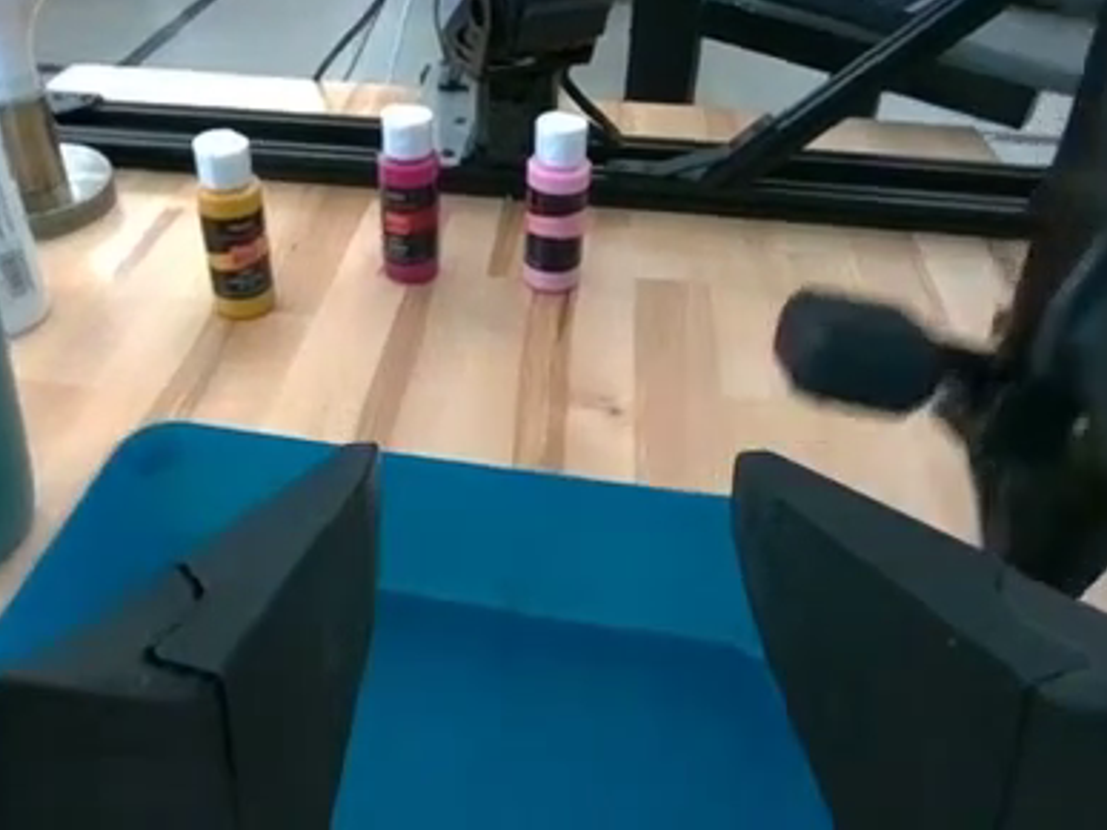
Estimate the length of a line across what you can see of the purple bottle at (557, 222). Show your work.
Actual size ≈ 10.0 cm
Edge pixels: (555, 291), (561, 113)
Size in pixels = sqrt((561 - 555)^2 + (291 - 113)^2) = 178 px
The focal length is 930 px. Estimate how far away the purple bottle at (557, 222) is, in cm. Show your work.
Distance from the camera = focal length * actual size / size in pixels = 930 * 10.0 / 178 = 52.2 cm
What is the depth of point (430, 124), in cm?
49.8
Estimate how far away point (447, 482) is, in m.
0.328
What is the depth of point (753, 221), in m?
0.602
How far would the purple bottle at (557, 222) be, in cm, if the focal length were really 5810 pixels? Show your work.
Distance from the camera = focal length * actual size / size in pixels = 5810 * 10.0 / 178 = 326.4 cm
